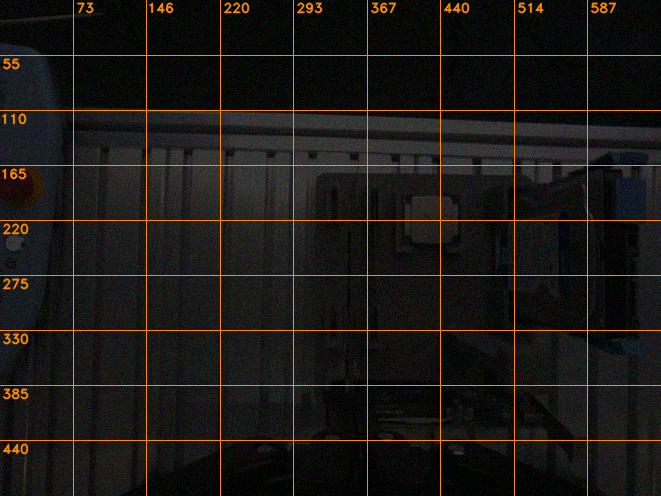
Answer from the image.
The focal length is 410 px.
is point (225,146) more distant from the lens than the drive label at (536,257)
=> Yes
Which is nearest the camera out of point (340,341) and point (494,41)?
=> Point (340,341)
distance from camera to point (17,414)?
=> 37.6 centimetres
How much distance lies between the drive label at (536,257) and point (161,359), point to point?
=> 33.8 centimetres
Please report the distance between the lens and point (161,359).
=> 38.2 centimetres
